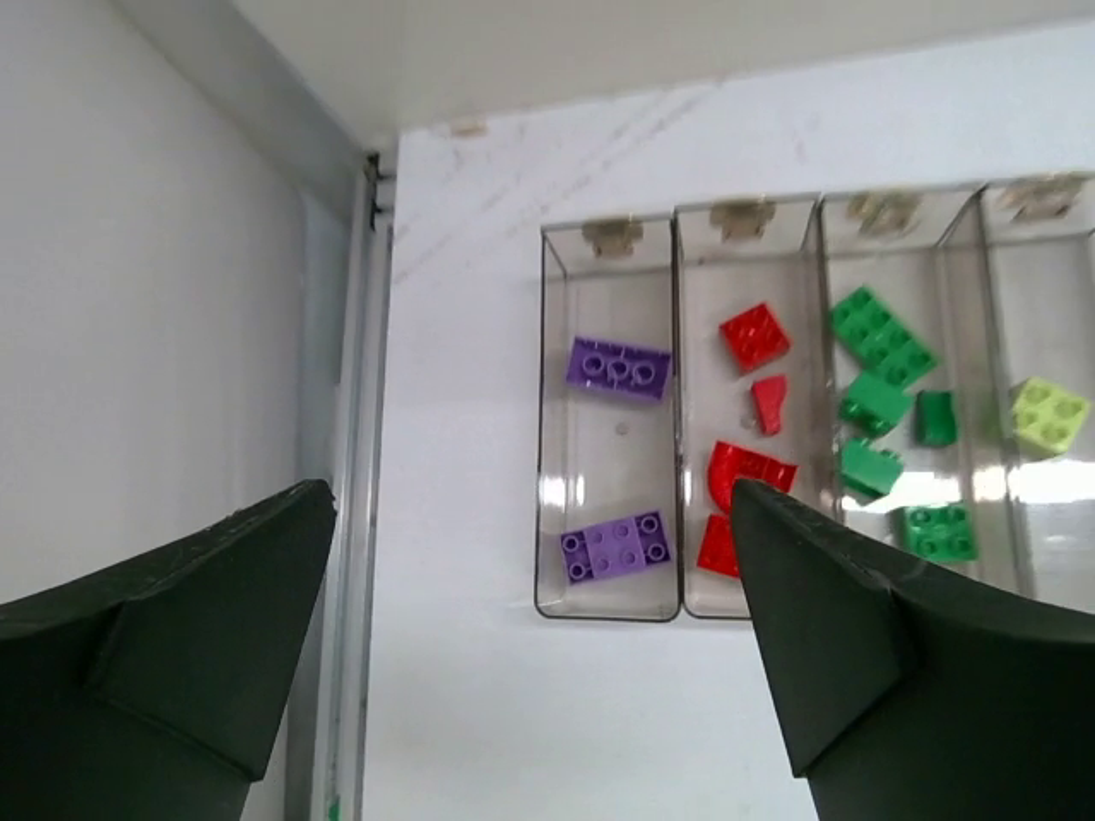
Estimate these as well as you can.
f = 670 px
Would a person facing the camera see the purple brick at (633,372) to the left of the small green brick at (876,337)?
no
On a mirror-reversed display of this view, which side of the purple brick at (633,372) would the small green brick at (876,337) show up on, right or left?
left
